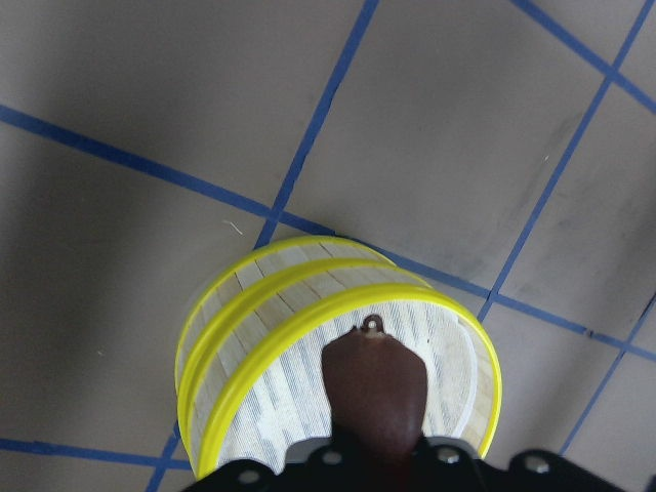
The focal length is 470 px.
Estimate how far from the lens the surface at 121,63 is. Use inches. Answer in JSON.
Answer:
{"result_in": 11.9}
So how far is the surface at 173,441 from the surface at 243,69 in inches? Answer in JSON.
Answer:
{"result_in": 12.1}
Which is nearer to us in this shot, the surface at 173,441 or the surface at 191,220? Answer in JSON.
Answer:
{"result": "surface at 191,220"}
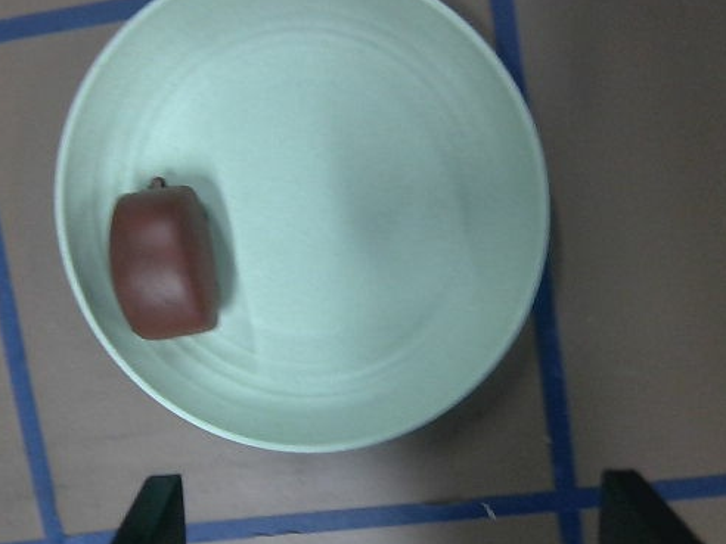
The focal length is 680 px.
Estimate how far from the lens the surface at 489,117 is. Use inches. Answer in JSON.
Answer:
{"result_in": 10.5}
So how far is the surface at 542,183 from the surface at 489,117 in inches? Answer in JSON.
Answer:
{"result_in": 1.3}
